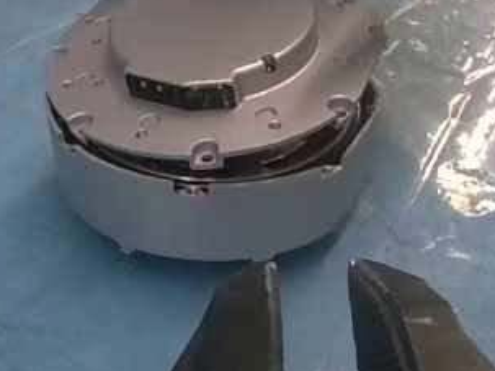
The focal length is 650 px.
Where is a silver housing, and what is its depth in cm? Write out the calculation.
Position in the image: (214, 95)
Endpoints: (49, 111), (374, 111)
Size in the image = 374 - 49 = 325 px
Real size ≈ 8.0 cm
Depth = focal length * real size / size in the image = 650 * 8.0 / 325 = 16.0 cm
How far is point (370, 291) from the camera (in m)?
0.09
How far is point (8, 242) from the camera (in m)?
0.17
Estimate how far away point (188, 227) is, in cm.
15.0
